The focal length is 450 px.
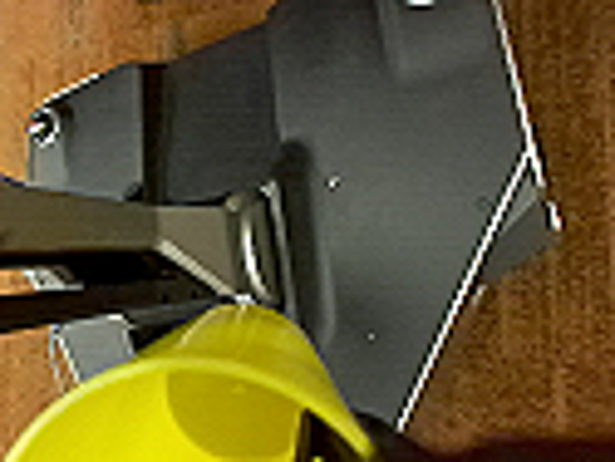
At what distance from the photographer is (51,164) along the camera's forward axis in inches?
24.16

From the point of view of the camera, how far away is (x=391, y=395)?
395mm

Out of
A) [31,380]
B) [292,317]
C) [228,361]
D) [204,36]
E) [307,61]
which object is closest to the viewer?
[228,361]

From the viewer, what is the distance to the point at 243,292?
0.373 meters

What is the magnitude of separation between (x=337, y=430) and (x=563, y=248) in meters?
0.638

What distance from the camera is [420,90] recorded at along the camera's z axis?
0.436 m

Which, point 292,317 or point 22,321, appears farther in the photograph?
point 292,317

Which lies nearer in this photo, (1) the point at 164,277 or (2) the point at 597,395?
(1) the point at 164,277

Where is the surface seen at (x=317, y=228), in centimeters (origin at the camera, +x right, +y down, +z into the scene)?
(0.9, -0.2, 43.7)

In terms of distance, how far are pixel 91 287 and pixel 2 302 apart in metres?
0.057

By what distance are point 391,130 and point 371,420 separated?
36.6cm

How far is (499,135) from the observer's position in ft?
1.319

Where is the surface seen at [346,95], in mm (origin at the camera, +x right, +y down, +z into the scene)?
(39, -139, 461)

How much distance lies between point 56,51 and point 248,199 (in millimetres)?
914

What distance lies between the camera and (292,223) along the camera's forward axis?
428 mm

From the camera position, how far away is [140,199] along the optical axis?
54.6 centimetres

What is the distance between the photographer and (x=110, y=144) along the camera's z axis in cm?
57.8

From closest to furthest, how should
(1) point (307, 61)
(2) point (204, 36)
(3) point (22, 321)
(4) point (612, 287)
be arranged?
(3) point (22, 321)
(1) point (307, 61)
(4) point (612, 287)
(2) point (204, 36)

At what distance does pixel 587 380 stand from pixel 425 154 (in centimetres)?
43.1

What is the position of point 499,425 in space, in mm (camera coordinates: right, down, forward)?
(273, 280, 662)

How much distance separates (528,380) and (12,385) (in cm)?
110.7

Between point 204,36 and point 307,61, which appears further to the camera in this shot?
point 204,36

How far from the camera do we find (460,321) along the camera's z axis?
1.328ft
